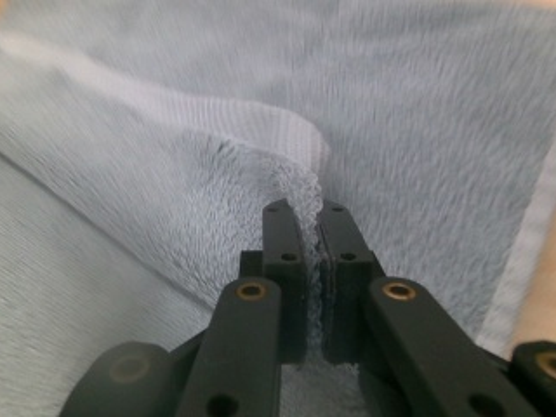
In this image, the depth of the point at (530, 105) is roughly 13.3 centimeters.
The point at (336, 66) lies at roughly 17.5 centimeters from the camera.
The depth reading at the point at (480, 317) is 9.7 centimeters.
